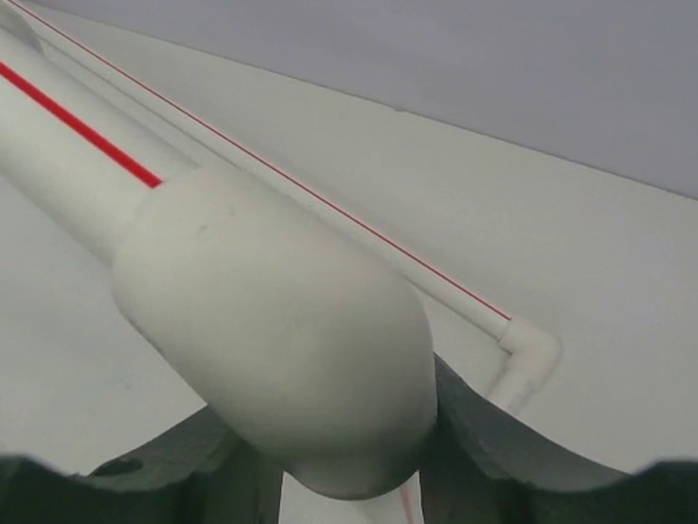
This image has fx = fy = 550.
What distance separates the spot at pixel 163,40 from the camera?
0.738m.

Looking at this photo, is the spot at pixel 69,158 or the spot at pixel 345,216 farther from where the picture was taken?
The spot at pixel 345,216 is more distant.

How much distance separates the camera from the spot at pixel 144,61?
The depth is 0.719m.

What's the depth of the spot at pixel 190,110 in this frame?
0.664m, roughly.

How big is the depth gap between the spot at pixel 505,240 and the spot at pixel 107,227?
0.454m farther.

